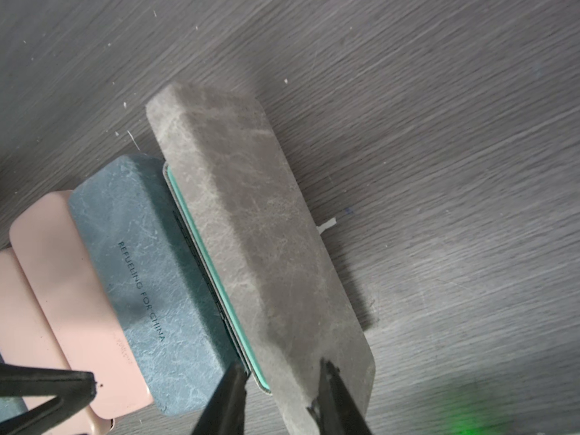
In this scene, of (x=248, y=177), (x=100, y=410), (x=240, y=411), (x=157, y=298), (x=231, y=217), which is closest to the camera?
(x=240, y=411)

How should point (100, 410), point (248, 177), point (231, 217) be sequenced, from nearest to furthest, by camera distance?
point (231, 217)
point (248, 177)
point (100, 410)

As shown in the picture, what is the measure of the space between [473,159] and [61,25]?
299 mm

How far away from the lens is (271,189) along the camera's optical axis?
140 millimetres

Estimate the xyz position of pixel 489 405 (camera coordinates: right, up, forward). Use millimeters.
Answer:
(117, -103, 167)

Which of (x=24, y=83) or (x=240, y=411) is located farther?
(x=24, y=83)

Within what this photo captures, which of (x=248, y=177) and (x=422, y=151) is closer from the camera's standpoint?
(x=248, y=177)

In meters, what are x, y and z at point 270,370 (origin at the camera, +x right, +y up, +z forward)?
(-0.007, -0.052, 0.104)

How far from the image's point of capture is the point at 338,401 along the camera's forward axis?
7.5 cm

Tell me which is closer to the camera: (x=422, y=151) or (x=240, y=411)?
(x=240, y=411)

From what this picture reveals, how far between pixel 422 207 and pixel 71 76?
0.270m

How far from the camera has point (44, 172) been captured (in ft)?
0.797

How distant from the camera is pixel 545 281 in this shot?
0.149m

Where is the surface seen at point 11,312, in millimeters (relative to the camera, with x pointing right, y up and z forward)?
(-227, -72, 231)

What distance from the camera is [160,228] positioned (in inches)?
6.87

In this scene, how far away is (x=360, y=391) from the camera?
137mm

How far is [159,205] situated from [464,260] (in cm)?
18.2

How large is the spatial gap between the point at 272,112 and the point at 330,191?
0.194 ft

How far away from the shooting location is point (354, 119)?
16.4 centimetres

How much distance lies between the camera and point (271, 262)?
115 millimetres

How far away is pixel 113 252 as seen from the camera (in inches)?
7.40

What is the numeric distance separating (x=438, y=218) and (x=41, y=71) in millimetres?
312

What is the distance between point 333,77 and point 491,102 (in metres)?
0.083
